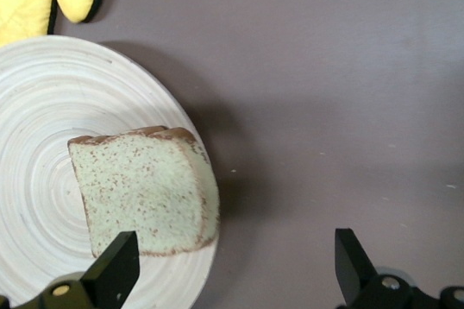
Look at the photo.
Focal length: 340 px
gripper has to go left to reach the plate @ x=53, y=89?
yes

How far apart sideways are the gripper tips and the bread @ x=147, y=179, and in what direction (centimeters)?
8.4 cm to the left

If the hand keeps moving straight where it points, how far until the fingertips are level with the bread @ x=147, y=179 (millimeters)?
123 mm

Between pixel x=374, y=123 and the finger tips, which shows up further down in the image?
the finger tips

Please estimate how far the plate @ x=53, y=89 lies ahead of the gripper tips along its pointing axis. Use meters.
0.156 m

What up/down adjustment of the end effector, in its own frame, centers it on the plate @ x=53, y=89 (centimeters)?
6.6 cm up

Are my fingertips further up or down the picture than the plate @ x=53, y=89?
down

